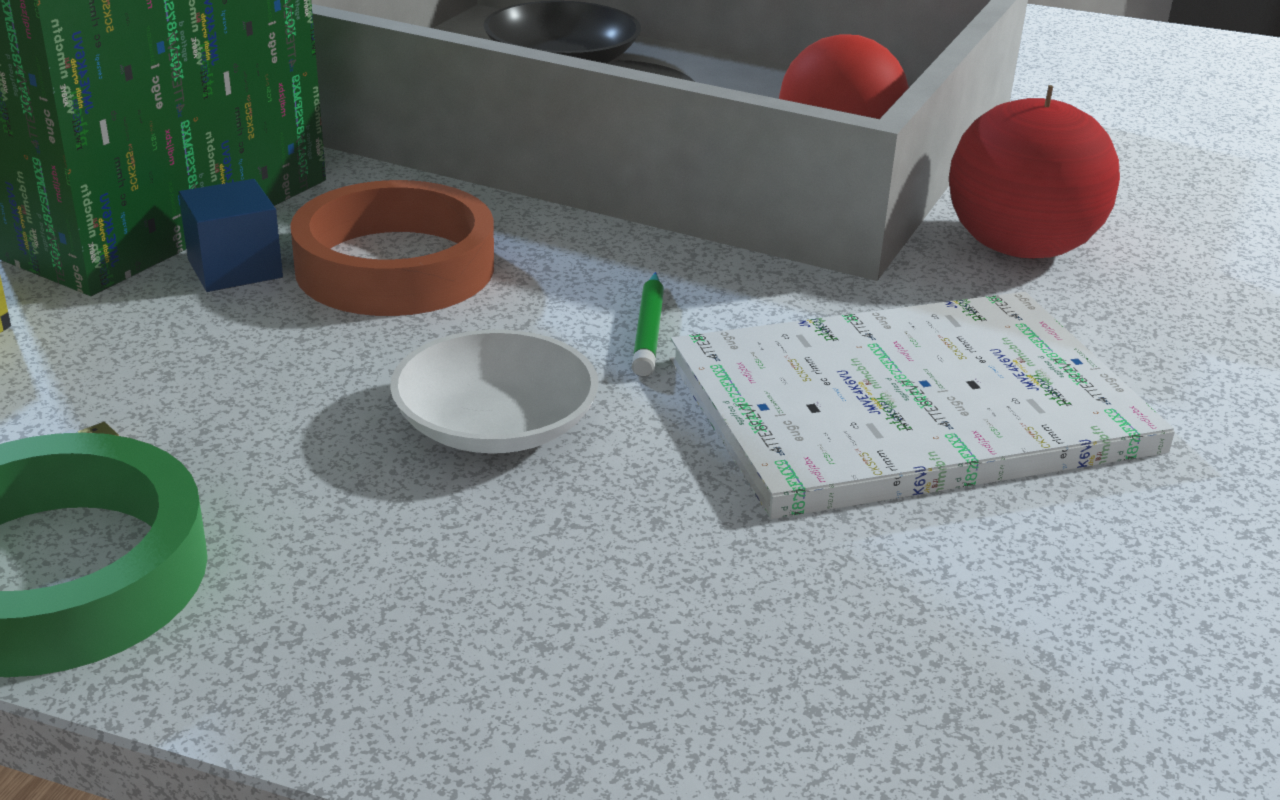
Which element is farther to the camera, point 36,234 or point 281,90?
point 281,90

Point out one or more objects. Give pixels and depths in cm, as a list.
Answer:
- book [911,402]: 61.0 cm

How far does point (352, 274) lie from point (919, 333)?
0.25 m

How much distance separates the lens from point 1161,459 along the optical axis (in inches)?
23.67

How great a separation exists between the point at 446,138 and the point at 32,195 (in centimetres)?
21.3

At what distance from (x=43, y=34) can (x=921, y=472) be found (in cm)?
39.3

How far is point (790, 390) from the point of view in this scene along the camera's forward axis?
0.61 metres

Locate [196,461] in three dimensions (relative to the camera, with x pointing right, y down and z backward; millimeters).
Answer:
(-169, 23, -577)

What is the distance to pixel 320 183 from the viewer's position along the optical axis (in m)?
0.79

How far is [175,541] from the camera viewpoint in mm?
497

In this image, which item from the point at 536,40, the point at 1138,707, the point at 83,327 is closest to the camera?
the point at 1138,707

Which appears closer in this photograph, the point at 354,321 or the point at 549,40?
the point at 354,321

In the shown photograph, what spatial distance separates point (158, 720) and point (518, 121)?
0.40m

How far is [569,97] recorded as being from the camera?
29.40 inches

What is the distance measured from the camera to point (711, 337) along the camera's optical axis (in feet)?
2.13

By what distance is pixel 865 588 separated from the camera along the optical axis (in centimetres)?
52.7

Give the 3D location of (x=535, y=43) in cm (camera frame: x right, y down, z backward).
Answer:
(-6.6, -22.5, -95.1)

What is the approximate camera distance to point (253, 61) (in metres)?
0.72
